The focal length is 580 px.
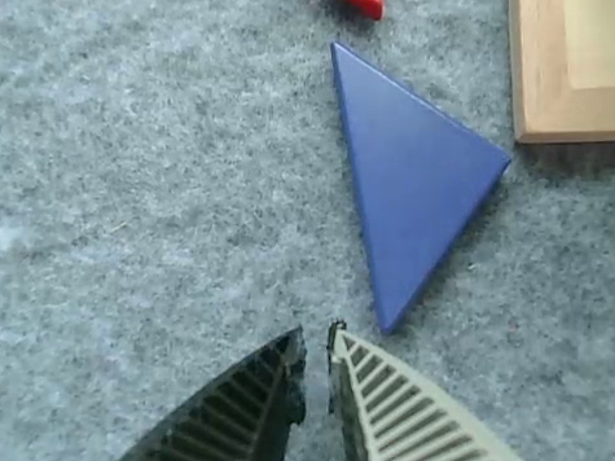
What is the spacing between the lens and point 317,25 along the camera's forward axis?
141mm

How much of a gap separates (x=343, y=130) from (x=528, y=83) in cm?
4.1

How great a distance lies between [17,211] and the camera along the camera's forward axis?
5.61 inches

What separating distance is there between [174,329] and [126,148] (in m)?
0.044

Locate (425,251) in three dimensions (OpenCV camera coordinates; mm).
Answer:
(25, 5, 124)

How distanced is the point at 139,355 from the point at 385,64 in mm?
88

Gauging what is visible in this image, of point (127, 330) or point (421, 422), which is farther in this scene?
point (127, 330)

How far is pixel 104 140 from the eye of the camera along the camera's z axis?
0.142 m

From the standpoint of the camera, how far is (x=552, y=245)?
0.427ft

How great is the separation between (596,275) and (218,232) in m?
0.087

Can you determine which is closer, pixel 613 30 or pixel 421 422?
pixel 421 422

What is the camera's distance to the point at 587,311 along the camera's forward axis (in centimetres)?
12.8

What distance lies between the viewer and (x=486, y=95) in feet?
0.445

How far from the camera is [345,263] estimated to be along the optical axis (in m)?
0.134

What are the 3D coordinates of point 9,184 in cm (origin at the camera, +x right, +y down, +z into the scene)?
(-7.0, -1.1, 14.3)

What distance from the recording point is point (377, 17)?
13.6 centimetres

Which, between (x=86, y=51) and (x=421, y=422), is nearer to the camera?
(x=421, y=422)

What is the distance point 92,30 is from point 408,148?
8.1cm

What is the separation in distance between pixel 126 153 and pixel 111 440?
0.067 m

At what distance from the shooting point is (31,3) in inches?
5.83

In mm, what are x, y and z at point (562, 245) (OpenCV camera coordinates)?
(58, 3, 130)
